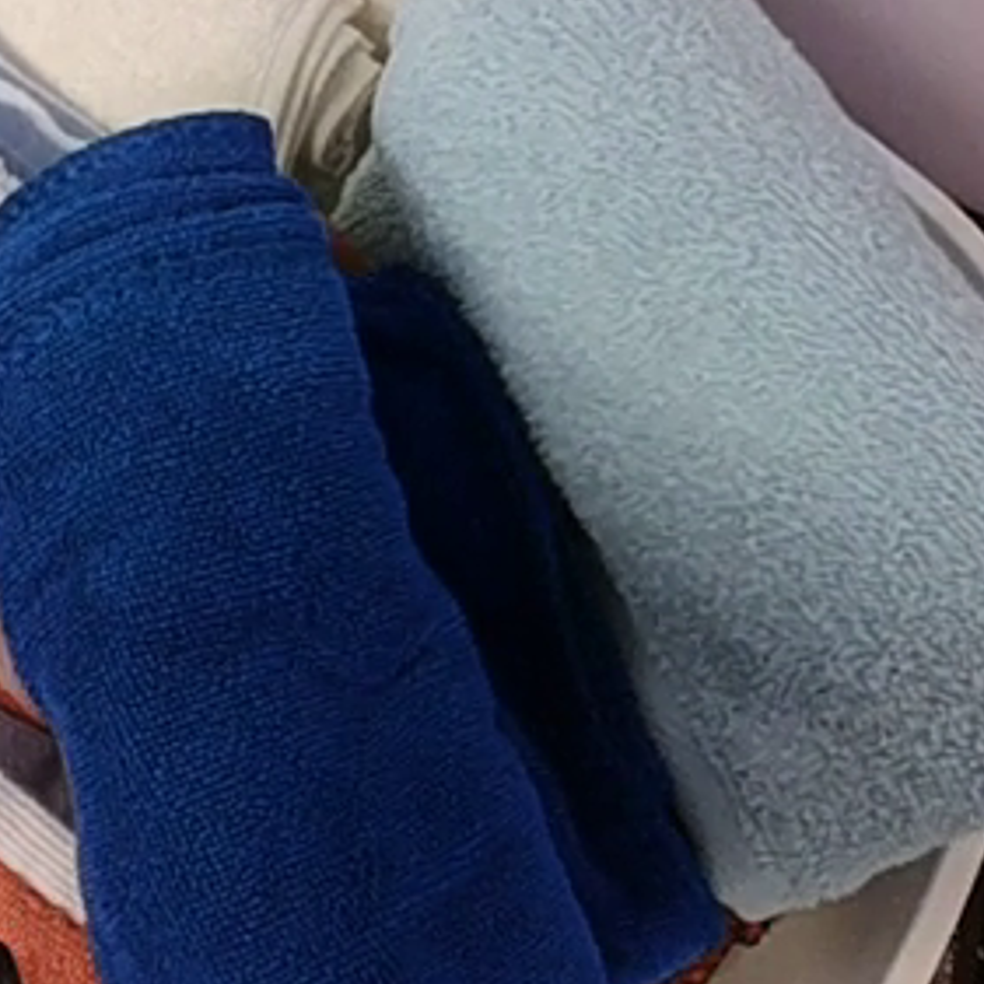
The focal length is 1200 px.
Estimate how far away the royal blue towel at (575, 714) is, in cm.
19.5
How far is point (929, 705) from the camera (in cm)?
15.7
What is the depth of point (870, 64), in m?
0.33
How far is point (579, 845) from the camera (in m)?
0.17
